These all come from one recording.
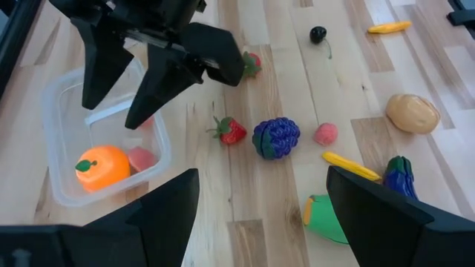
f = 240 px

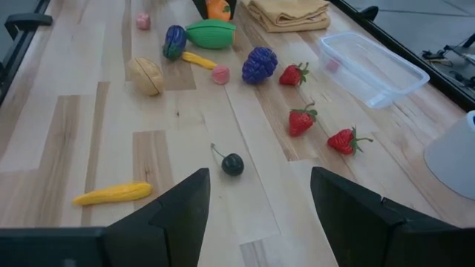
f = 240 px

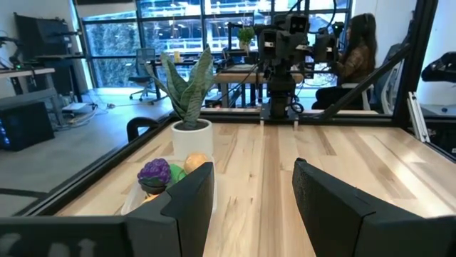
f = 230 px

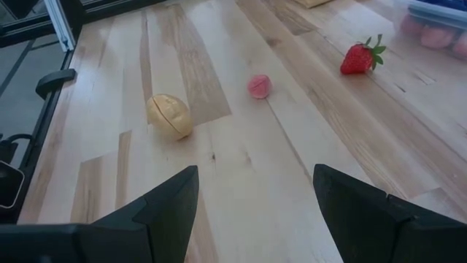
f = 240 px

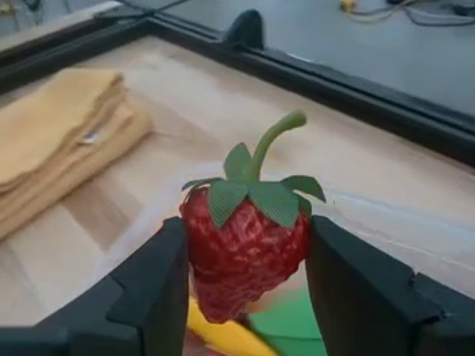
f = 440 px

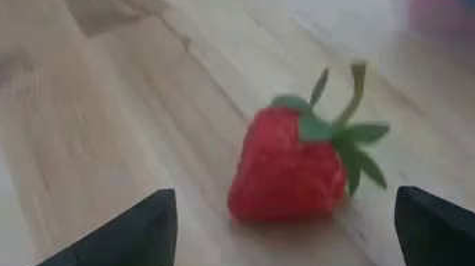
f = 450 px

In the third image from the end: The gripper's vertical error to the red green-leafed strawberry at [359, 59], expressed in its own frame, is four centimetres up.
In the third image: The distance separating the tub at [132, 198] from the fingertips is twenty-seven centimetres.
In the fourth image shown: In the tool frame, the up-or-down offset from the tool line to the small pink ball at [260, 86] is one centimetre up.
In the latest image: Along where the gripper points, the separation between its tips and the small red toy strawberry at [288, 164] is one centimetre.
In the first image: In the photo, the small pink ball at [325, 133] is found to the right of the gripper.
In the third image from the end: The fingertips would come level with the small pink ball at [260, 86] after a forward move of eighteen centimetres.
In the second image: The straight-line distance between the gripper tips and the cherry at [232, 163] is fifteen centimetres.
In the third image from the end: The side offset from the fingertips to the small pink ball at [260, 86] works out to two centimetres to the right.
